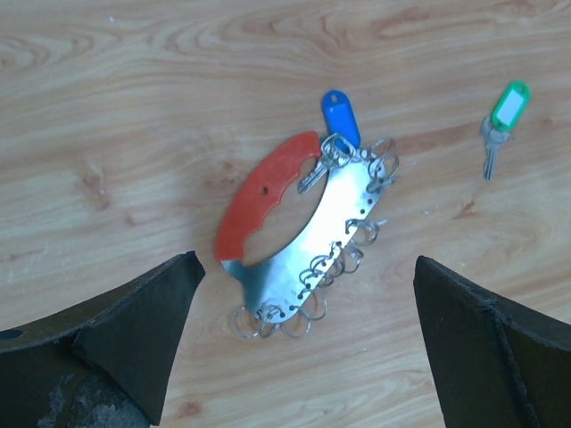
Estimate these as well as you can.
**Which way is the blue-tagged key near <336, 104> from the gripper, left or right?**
right

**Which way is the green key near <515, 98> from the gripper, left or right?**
right

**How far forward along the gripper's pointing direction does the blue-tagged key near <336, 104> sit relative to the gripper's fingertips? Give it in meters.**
0.169 m

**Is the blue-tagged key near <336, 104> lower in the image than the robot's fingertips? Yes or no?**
no

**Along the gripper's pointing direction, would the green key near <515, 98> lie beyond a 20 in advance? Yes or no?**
no

